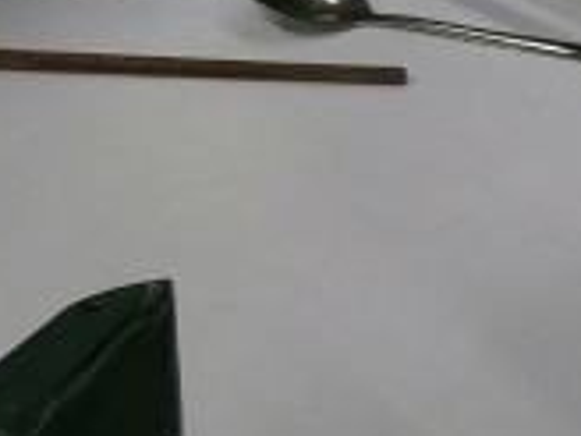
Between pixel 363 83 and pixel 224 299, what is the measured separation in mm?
88

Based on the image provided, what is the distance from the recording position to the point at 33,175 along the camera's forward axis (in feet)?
0.832

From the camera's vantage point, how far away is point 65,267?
0.718ft

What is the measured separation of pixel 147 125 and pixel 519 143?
119mm

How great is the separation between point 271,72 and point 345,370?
121 mm

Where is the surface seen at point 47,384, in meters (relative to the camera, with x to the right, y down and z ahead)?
(-0.021, 0.015, 0.072)

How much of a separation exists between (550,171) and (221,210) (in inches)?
3.53

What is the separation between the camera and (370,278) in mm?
185

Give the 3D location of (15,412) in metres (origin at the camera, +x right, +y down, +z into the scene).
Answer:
(-0.022, 0.016, 0.068)

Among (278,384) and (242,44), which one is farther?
(242,44)

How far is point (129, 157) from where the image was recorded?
248 millimetres

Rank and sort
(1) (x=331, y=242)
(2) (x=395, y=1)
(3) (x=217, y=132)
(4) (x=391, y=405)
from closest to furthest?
1. (4) (x=391, y=405)
2. (1) (x=331, y=242)
3. (3) (x=217, y=132)
4. (2) (x=395, y=1)

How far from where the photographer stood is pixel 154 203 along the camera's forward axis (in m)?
0.228

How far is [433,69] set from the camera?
239 millimetres

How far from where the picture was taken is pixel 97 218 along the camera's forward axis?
0.231 m

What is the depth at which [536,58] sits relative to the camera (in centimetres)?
22.9

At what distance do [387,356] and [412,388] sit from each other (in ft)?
0.033

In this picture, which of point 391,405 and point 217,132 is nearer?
point 391,405

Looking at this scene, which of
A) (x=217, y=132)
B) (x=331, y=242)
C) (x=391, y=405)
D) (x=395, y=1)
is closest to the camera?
(x=391, y=405)

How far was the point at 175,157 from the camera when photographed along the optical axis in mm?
241

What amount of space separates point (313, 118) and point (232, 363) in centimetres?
8.8

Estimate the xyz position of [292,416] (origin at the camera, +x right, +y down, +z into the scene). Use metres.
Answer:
(0.001, 0.042, 0.164)

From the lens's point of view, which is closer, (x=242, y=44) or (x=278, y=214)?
(x=278, y=214)
